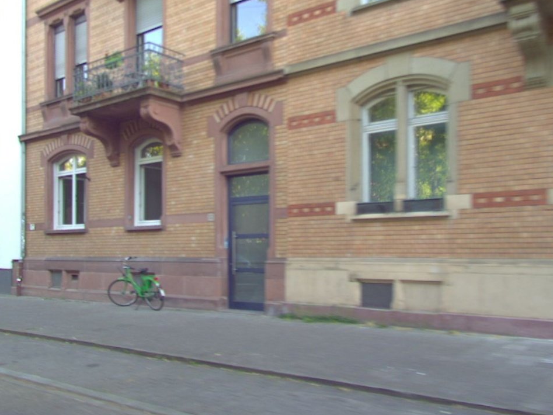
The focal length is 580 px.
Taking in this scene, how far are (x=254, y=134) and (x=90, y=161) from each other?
15.7ft

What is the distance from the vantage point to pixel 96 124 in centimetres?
1384

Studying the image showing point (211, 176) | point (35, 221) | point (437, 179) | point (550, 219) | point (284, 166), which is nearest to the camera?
point (550, 219)

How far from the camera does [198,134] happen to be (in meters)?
12.8

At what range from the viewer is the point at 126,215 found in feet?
46.3

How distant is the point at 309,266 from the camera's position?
35.8ft

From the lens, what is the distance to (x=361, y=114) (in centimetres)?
1078

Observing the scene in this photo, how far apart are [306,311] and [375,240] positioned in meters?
1.83

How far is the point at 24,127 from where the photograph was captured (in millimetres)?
16940

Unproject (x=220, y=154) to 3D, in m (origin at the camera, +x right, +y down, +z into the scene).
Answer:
(-1.21, -1.11, 12.48)

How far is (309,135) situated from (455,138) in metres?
2.67

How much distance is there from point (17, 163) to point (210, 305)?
338 inches

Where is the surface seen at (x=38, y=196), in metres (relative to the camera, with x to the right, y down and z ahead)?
(-6.93, -0.34, 16.39)

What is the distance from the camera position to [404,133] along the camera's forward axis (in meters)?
10.2

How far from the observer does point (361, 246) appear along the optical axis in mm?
10420

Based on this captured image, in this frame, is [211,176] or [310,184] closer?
[310,184]

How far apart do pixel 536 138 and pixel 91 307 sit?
993 centimetres

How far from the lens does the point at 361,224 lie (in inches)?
412

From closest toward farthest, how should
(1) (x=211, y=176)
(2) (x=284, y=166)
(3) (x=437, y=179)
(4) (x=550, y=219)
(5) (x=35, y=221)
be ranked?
1. (4) (x=550, y=219)
2. (3) (x=437, y=179)
3. (2) (x=284, y=166)
4. (1) (x=211, y=176)
5. (5) (x=35, y=221)

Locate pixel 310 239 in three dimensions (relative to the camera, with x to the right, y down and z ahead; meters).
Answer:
(0.62, 0.59, 11.03)

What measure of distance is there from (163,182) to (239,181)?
73.3 inches

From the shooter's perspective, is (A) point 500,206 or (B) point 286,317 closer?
(A) point 500,206

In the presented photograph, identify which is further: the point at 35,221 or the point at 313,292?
the point at 35,221
